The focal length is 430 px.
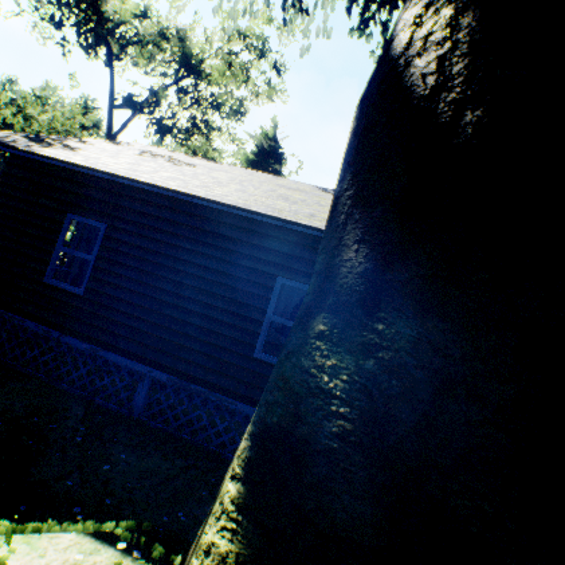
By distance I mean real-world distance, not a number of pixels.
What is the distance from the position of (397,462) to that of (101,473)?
21.6 feet

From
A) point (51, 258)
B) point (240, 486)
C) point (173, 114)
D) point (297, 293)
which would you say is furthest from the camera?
point (173, 114)

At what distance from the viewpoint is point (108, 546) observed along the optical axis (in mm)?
4477

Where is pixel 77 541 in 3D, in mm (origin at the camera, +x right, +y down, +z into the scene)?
(-1985, 2479, 4414)

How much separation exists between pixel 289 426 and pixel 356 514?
305 mm

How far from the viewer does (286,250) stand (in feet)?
27.5

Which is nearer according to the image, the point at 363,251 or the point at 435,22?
the point at 363,251

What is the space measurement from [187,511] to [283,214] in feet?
15.5

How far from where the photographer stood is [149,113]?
929 inches

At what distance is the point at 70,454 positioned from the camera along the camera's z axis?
270 inches

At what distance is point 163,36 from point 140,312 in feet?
71.4

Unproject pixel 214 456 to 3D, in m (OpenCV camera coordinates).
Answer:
(-1.27, 3.20, 8.34)

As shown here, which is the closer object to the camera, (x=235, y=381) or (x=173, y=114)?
(x=235, y=381)

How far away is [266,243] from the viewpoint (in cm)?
847

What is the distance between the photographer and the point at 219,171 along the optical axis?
11.9 meters

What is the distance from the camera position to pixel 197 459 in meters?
7.94

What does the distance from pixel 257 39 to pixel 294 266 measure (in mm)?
21131

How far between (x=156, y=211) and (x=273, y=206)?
106 inches

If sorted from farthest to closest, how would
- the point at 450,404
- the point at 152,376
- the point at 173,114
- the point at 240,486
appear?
1. the point at 173,114
2. the point at 152,376
3. the point at 240,486
4. the point at 450,404

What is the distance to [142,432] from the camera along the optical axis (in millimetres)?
8258

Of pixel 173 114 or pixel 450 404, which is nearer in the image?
pixel 450 404

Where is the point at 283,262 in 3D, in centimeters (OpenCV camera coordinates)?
(3, -42, 837)

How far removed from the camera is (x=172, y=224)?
891cm
